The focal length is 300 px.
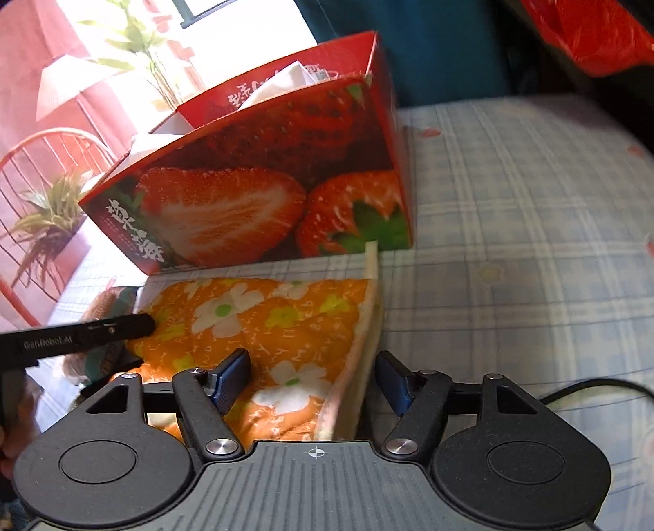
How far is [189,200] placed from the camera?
213 mm

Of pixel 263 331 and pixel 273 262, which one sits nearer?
pixel 263 331

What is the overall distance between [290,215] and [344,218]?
0.122ft

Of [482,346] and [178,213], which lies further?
[178,213]

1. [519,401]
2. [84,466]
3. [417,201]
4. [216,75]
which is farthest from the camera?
[216,75]

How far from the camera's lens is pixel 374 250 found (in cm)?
21.4

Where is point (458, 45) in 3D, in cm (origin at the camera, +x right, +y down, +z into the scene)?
(20.4, -33.7, 29.2)

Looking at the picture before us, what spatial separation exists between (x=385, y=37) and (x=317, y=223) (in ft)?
1.15

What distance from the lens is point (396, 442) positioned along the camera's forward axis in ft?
0.19

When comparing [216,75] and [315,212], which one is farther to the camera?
[216,75]

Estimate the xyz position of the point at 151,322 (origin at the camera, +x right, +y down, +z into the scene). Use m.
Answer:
(-0.125, 0.028, 0.212)

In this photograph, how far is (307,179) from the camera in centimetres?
17.9

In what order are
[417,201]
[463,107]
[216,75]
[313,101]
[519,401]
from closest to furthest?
1. [519,401]
2. [313,101]
3. [417,201]
4. [463,107]
5. [216,75]

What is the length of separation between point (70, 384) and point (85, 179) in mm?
475

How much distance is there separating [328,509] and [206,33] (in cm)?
115.8

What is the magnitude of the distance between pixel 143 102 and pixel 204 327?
0.79 meters

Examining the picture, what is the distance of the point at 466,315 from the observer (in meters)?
0.17

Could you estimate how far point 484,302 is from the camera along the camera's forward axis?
0.17 m

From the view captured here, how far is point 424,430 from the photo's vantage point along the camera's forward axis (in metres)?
0.06

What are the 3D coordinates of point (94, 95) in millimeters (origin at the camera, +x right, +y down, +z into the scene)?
(-524, -455, 480)

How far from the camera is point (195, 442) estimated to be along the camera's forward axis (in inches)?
2.29

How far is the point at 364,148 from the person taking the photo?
0.15 meters

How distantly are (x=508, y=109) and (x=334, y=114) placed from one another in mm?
322
